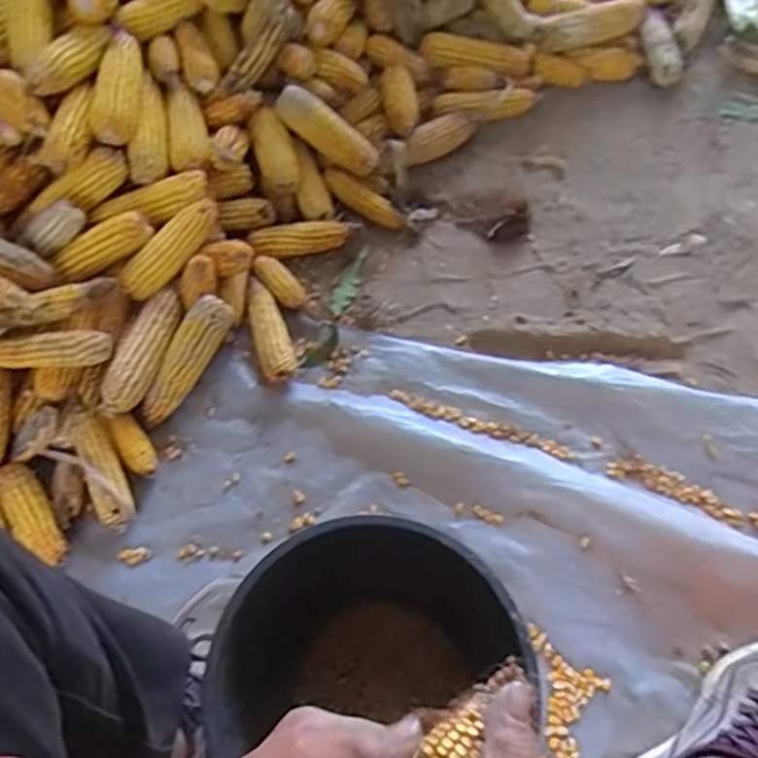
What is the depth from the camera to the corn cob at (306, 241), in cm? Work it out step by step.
Edge pixels: (248, 242), (353, 228)
Physical size across the line of sight ≈ 13.6 cm
Size in pixels = √((353 - 248)² + (242 - 228)²) = 106 px
Focal length ≈ 640 px
Distance from the camera = focal length · physical size / size in pixels = 640 · 13.6 / 106 = 82.1 cm
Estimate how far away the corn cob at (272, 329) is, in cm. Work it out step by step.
Edge pixels: (252, 276), (283, 378)
Physical size across the line of sight ≈ 12.9 cm
Size in pixels = √((283 - 252)² + (378 - 276)²) = 107 px
Distance from the camera = focal length · physical size / size in pixels = 640 · 12.9 / 107 = 77.2 cm
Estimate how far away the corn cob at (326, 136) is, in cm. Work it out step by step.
Edge pixels: (280, 93), (373, 171)
Physical size across the line of sight ≈ 15.2 cm
Size in pixels = √((373 - 280)² + (171 - 93)²) = 121 px
Distance from the camera = focal length · physical size / size in pixels = 640 · 15.2 / 121 = 80.4 cm
